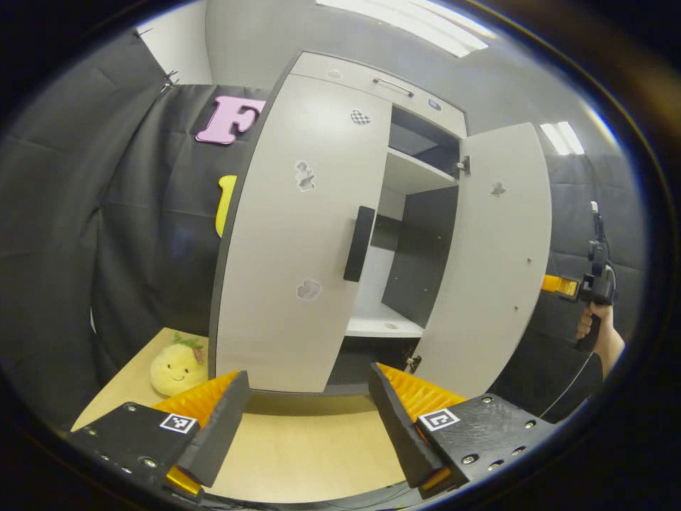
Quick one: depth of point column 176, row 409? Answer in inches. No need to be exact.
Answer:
~3in.
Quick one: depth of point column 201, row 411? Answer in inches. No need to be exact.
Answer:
~3in.
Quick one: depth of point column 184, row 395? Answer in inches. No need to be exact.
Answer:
~3in.
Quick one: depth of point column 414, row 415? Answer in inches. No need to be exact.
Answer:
~3in.
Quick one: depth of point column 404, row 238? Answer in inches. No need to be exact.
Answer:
~28in.
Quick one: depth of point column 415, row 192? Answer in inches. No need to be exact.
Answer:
~27in.
